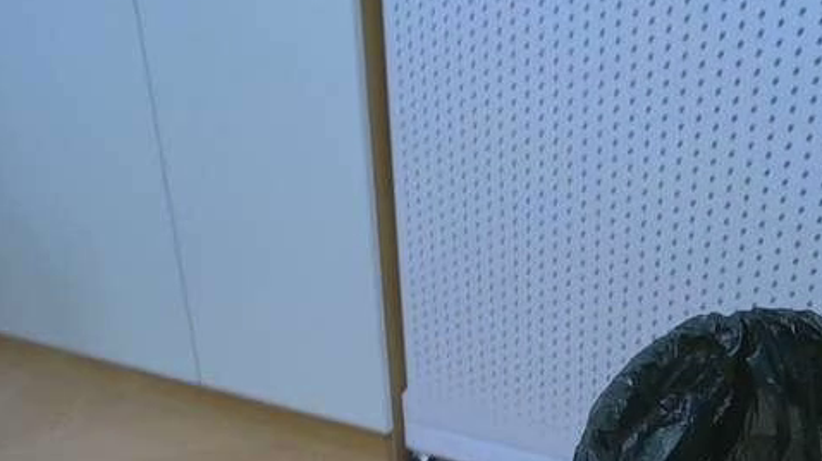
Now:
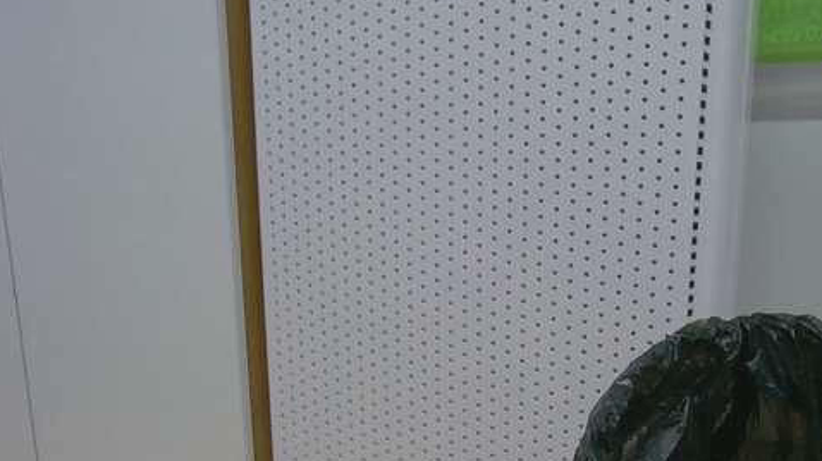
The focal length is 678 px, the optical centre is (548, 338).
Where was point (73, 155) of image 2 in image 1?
[212, 38]
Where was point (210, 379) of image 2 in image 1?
[345, 260]
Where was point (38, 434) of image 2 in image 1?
[192, 314]
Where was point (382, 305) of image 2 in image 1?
[515, 180]
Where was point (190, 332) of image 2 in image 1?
[325, 214]
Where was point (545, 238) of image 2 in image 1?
[692, 101]
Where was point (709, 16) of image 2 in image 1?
out of view
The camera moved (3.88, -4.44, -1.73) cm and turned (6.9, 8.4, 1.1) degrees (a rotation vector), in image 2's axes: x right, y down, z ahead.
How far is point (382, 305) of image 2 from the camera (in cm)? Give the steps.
Match in image 1: (515, 180)
Lens distortion: small
With the camera's turn undone = (515, 180) rotated by (-6.9, -8.4, -1.1) degrees = (413, 264)
Parallax in y = 264 - 305 = -41 px
Pixels from centre = 264 - 338 = -74 px
Depth = (focal length · move down - pixels from centre · move ahead) / parallax = (678 · (-4.44) - (-74) · (-1.73)) / (-41) = (-3010.32 - 128.02) / (-41) = -3138.34 / (-41) = 76.5 cm
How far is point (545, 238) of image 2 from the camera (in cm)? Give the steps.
Match in image 1: (692, 101)
Lens distortion: small
With the camera's turn undone = (692, 101) rotated by (-6.9, -8.4, -1.1) degrees = (584, 191)
Parallax in y = 191 - 238 = -47 px
Pixels from centre = 191 - 338 = -147 px
Depth = (focal length · move down - pixels from centre · move ahead) / parallax = (678 · (-4.44) - (-147) · (-1.73)) / (-47) = (-3010.32 - 254.31) / (-47) = -3264.63 / (-47) = 69.5 cm
